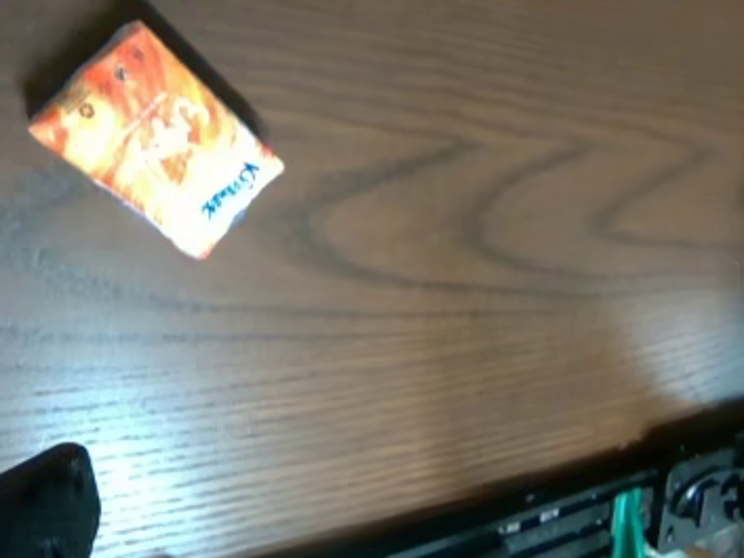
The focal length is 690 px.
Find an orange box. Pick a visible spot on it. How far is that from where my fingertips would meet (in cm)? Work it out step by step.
Where the fingertips would meet: pixel (412, 483), depth ≈ 9.5 cm
Orange box: pixel (135, 123), depth ≈ 23.3 cm
Ahead = object depth - fingertip depth = 23.3 - 9.5 = 13.8 cm
Right of the fingertips ≈ -9.6 cm
Down from the fingertips ≈ -7.4 cm
Straight-line distance = √(ahead² + right² + down²) = √(13.8² + (-9.6)² + (-7.4)²) = 18.4 cm
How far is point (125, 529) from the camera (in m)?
0.29
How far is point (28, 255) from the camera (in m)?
0.25
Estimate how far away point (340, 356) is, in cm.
33.2
